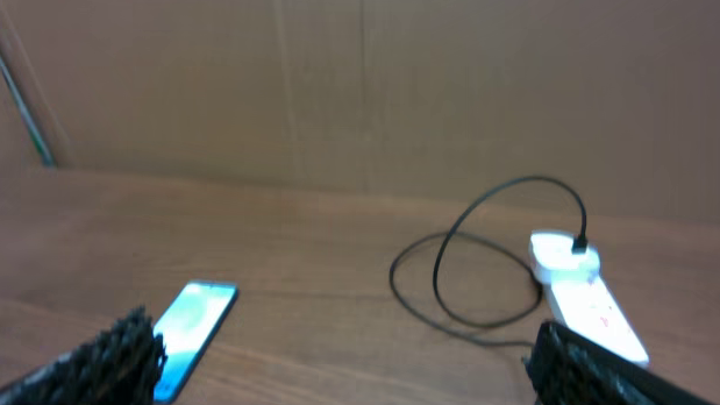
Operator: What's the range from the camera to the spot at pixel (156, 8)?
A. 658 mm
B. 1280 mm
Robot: A.
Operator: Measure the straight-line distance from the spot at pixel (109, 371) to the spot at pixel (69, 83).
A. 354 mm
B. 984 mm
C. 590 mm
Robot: B.
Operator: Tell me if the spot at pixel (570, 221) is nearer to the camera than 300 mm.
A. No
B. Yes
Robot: A.
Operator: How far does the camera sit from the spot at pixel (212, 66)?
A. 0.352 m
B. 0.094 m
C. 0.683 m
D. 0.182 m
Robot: C.
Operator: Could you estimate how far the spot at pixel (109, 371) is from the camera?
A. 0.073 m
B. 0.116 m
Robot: A.
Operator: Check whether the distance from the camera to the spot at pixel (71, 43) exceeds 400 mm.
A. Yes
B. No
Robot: A.
